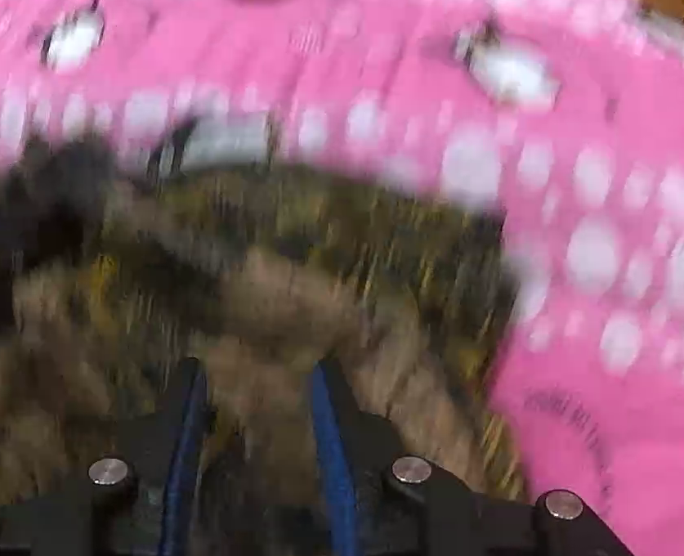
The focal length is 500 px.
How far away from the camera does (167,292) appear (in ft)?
0.445

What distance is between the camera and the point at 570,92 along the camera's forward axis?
0.150 m

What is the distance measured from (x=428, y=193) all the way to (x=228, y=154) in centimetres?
6.5

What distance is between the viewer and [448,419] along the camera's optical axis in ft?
0.376

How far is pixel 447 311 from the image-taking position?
13.0 cm

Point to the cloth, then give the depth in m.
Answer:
(289, 257), 0.133 m

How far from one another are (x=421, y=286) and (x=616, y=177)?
0.069m

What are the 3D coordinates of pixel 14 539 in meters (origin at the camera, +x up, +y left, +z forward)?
(-0.041, 0.047, 0.057)

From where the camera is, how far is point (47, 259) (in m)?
0.138

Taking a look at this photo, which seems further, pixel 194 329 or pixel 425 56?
pixel 425 56

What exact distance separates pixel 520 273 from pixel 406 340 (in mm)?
38

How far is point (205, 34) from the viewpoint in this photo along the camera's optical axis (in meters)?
0.179

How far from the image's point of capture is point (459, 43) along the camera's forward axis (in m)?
0.164

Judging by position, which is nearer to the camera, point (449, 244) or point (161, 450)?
point (161, 450)

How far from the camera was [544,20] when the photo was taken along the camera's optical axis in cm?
17.5

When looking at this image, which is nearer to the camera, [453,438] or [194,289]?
[453,438]

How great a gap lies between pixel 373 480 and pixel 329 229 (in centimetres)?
7.5

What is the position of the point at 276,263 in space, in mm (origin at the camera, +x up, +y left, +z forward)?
(4, 17, 132)
